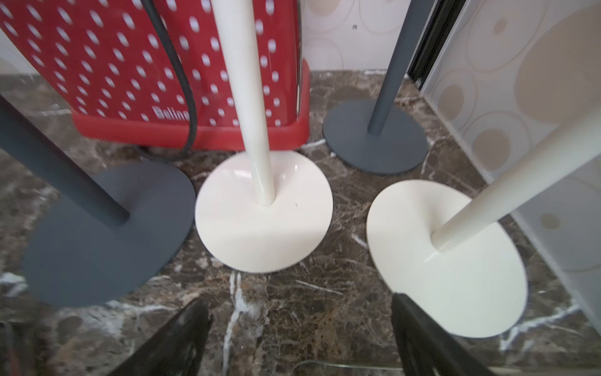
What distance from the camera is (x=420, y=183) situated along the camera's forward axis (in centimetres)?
23.7

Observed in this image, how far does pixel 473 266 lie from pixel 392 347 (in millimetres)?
102

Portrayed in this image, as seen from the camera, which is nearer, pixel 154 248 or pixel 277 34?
pixel 277 34

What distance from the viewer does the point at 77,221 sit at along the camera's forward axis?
0.20 meters

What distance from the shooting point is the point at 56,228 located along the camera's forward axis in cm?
19.7

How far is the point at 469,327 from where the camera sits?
16.1cm

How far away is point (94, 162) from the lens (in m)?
0.24

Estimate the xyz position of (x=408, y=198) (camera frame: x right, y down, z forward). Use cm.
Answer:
(11.7, 1.2, 22.5)

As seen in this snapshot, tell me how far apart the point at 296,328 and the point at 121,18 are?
9.88 inches

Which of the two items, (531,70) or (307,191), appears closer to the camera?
(307,191)

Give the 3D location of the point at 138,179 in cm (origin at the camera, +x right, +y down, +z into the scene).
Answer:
(-17.7, -0.8, 23.1)

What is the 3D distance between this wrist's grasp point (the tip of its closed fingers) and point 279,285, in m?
0.09

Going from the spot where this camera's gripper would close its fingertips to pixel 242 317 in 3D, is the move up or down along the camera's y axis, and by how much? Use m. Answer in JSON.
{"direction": "down", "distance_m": 0.044}

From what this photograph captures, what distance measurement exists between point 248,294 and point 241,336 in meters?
0.03

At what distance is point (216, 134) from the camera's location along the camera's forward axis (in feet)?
0.75

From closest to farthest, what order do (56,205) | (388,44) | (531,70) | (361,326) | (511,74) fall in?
(361,326), (56,205), (531,70), (511,74), (388,44)

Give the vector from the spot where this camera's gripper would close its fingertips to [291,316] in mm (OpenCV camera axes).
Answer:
(-7, 44, 69)

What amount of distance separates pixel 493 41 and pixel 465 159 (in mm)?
178

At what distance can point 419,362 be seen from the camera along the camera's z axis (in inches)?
3.05

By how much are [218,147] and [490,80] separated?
39.4cm

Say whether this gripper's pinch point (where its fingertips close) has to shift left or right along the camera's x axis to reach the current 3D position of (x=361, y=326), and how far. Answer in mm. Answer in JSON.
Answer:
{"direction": "right", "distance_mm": 47}

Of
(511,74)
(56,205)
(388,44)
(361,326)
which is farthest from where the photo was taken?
(388,44)

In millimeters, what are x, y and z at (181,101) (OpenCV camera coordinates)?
(-115, -77, 205)

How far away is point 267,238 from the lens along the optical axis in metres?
0.20

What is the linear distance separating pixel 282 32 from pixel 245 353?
22.5 centimetres

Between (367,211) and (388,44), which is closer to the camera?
(367,211)

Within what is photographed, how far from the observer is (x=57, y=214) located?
205mm
